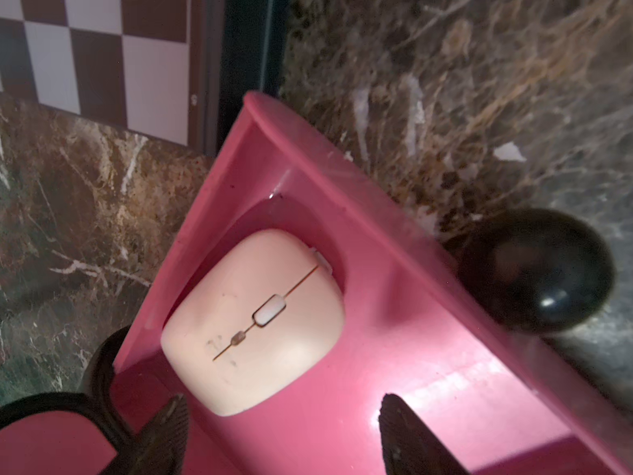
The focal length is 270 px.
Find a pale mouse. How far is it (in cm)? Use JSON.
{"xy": [253, 326], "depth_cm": 11.0}
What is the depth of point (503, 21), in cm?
7.8
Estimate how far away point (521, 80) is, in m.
0.08
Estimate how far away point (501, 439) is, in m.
0.11
